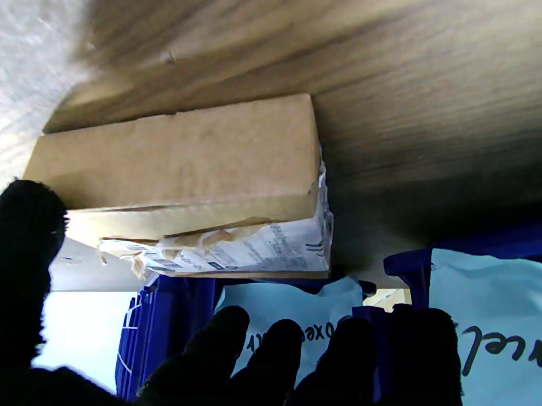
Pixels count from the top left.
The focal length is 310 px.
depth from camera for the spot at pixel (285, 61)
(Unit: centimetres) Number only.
8.0

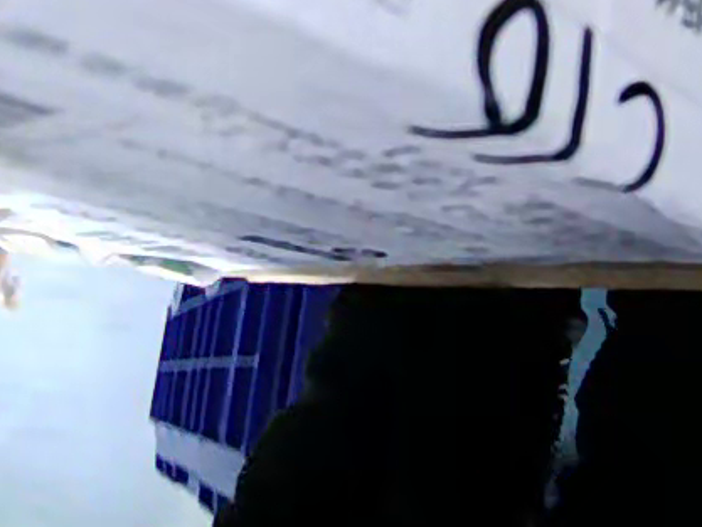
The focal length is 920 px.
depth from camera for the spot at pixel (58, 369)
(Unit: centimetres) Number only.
83.9

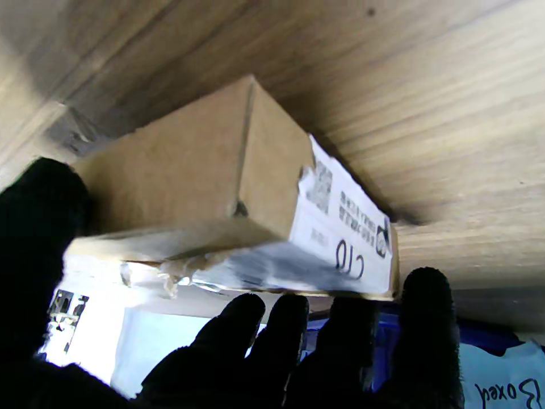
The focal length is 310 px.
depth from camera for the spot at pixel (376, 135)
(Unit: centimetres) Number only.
9.7

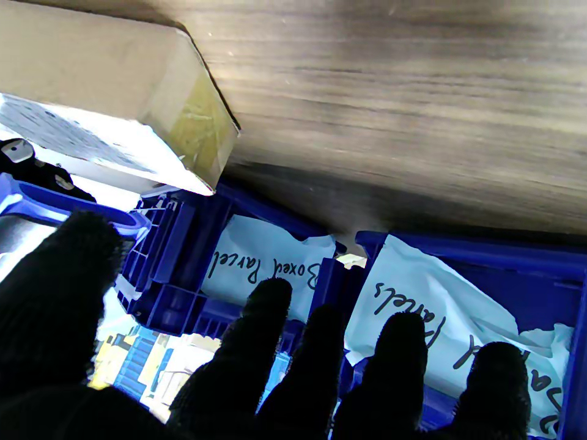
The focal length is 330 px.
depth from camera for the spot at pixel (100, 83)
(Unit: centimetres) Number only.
13.0

